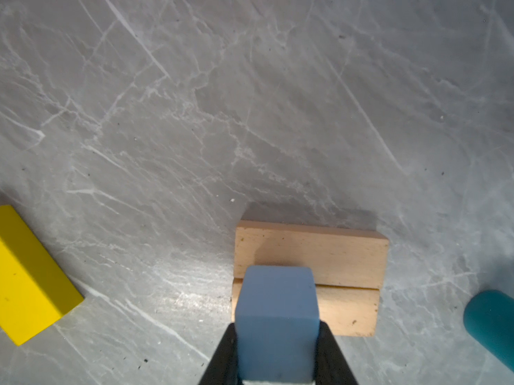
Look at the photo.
Q: The light blue block — how wide is it in reality (cm)?
A: 2.9 cm
Q: What's the depth of the light blue block in this frame?
1. 8.5 cm
2. 13.3 cm
3. 5.4 cm
A: 1.
Q: So how far away from us is the bench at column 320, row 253 in this picture?
1. 5.7 cm
2. 2.9 cm
3. 11.4 cm
A: 3.
